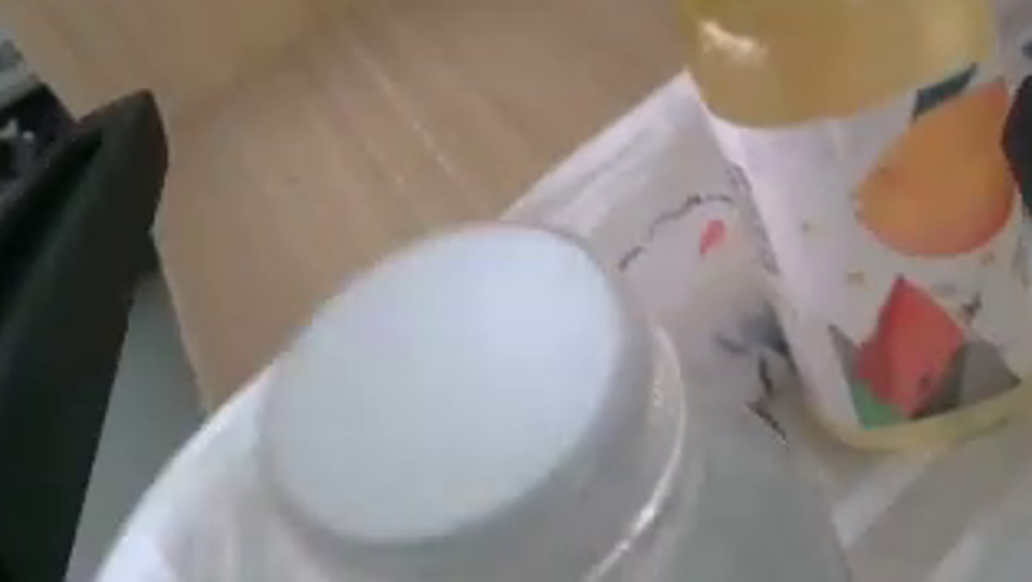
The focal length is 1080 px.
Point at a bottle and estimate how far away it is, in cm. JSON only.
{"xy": [836, 4], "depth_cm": 20.3}
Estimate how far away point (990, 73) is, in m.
0.216
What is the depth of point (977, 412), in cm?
27.8
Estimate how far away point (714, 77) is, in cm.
22.2
